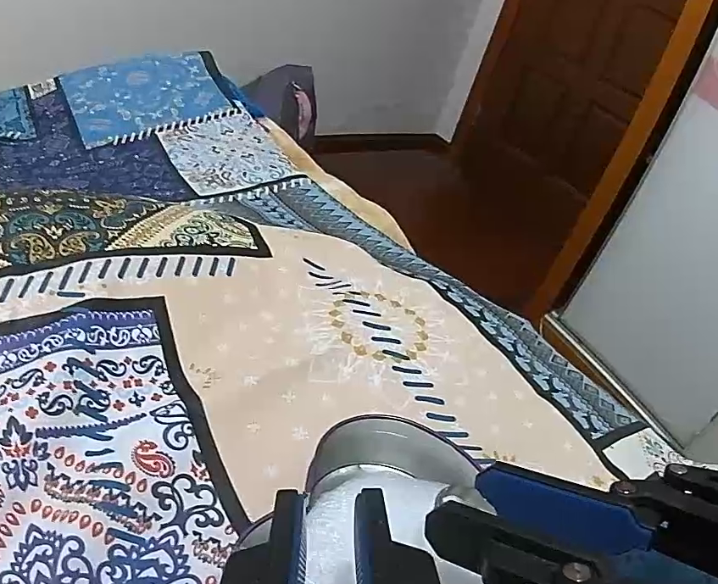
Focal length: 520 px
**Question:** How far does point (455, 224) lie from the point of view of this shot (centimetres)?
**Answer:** Maybe 177.1 cm.

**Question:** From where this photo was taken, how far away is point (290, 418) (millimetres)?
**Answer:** 212 mm, roughly.

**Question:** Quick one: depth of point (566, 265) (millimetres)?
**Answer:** Approximately 1168 mm.

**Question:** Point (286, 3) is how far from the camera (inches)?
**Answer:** The camera is 53.5 in from point (286, 3).

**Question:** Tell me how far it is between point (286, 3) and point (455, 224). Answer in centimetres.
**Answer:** About 91.4 cm.

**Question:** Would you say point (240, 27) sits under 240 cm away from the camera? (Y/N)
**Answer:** Y

